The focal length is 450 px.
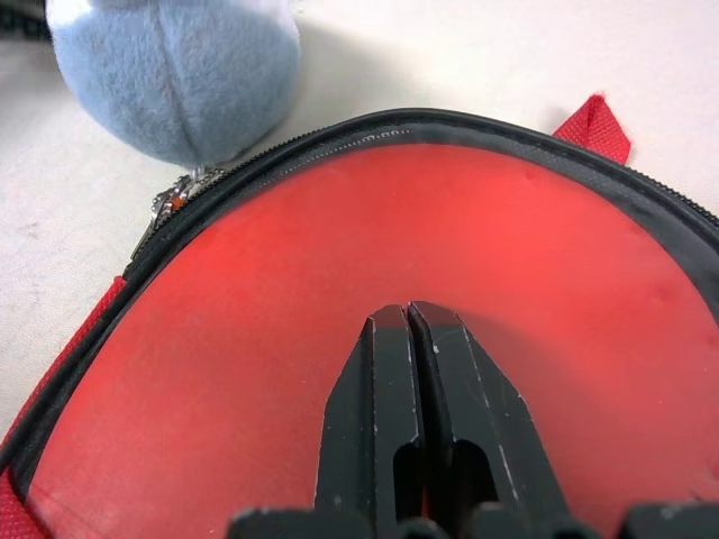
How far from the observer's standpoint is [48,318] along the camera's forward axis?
13.9cm

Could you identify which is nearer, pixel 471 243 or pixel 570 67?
pixel 471 243

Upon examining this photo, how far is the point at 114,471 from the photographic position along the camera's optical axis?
0.098 meters

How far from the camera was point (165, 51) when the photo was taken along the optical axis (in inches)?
4.71

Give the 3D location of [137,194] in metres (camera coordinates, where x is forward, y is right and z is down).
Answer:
(0.160, -0.079, -0.027)

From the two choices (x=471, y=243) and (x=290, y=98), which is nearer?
(x=471, y=243)

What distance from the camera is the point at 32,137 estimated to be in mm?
186

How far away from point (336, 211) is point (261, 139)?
6.1cm

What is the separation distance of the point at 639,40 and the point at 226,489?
0.649ft

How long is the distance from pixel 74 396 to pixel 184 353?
2.9 cm

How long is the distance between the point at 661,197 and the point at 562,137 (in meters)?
0.032

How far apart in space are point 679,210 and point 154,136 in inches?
5.87

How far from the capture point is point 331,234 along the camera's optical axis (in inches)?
4.68

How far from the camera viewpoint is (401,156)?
0.418 ft

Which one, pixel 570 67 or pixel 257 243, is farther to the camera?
pixel 570 67

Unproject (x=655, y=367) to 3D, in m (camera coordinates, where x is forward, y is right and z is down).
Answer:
(0.095, 0.065, 0.021)

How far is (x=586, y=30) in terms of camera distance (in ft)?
0.554

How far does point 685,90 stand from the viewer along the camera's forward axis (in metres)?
0.146

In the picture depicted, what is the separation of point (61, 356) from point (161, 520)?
0.166 feet

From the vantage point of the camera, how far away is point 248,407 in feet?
0.327

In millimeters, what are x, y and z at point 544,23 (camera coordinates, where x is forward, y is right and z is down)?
(175, 76, -99)
